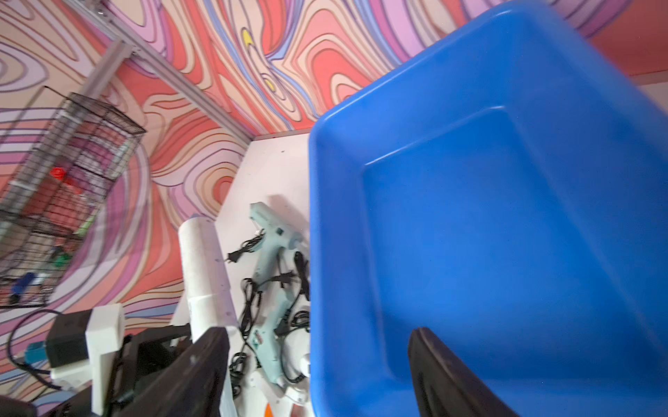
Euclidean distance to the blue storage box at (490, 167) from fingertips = 351 millimetres
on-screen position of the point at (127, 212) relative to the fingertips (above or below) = above
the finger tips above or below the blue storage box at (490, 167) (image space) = below
